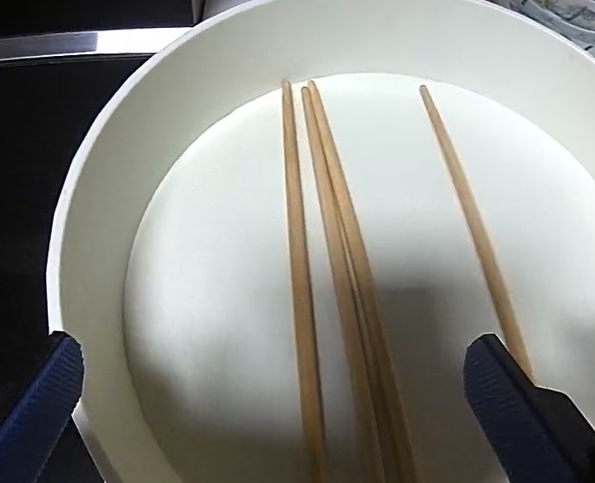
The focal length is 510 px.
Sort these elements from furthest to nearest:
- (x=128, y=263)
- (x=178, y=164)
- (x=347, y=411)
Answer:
(x=178, y=164), (x=128, y=263), (x=347, y=411)

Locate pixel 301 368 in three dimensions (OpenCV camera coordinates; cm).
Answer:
(0.2, 5.0, 19.6)

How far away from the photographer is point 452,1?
239 mm

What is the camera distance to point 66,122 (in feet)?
0.918

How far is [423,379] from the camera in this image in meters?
0.200

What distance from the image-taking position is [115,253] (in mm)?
202

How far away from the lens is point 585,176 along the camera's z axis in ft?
0.840

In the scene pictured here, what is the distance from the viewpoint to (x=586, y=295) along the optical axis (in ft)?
0.730

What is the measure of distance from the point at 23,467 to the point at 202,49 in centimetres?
18.8

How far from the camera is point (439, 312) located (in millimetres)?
214

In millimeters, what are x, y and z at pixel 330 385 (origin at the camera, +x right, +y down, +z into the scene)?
(13, 57, 195)

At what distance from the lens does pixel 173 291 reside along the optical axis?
0.209 meters

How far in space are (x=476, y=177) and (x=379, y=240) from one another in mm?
68

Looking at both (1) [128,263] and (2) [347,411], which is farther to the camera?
(1) [128,263]

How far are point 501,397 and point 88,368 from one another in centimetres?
12.3

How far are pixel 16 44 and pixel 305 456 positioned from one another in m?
0.324

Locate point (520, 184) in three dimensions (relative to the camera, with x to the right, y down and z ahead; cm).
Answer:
(11.9, -2.8, 25.0)

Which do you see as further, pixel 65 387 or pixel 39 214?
pixel 39 214

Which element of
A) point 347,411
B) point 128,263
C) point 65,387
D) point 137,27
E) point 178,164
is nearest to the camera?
point 65,387

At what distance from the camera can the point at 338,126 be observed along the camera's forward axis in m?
0.257

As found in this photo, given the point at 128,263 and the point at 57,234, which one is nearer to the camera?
the point at 57,234

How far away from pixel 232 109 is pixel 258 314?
11.0cm

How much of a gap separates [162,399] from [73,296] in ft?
0.188
